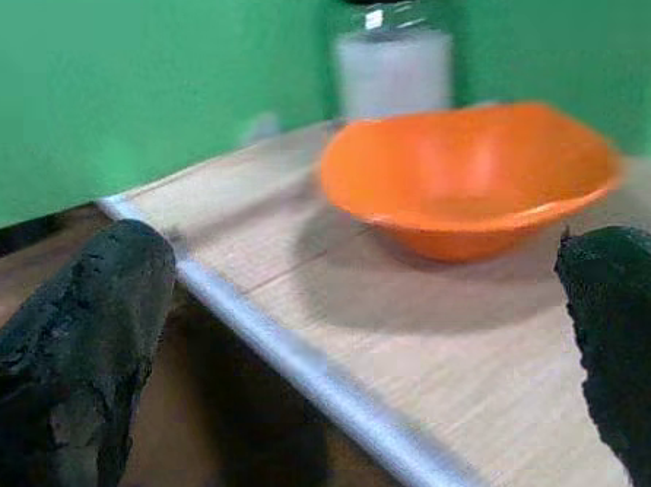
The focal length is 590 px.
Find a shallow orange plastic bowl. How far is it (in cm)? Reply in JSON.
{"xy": [464, 182], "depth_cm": 44.8}
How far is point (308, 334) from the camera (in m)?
0.334
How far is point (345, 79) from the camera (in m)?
0.568
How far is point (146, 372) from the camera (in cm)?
8.6
